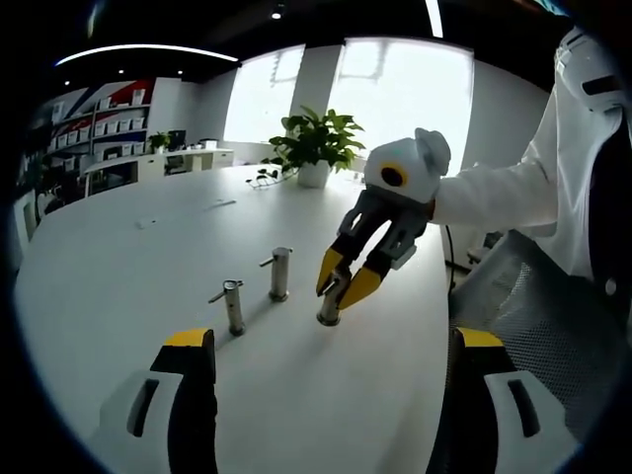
Tell me the distance from the viewpoint to the potted plant at (315, 149).
Answer: about 31 inches
Tell me the distance from the viewpoint to the surface at (371, 108).
Answer: about 84 inches
Tell me the distance from the viewpoint to the surface at (231, 104).
Answer: about 125 inches
Tell me the distance from the viewpoint to the surface at (448, 192).
Answer: about 9 inches
Tell me the distance from the viewpoint to the surface at (398, 266).
Answer: about 8 inches
Tell me the distance from the viewpoint to the surface at (258, 277).
Answer: about 11 inches
what's the real distance the surface at (231, 104) to the potted plant at (315, 149)
Answer: about 153 inches
How far is the surface at (423, 171) from where the picture was taken?
Answer: about 7 inches
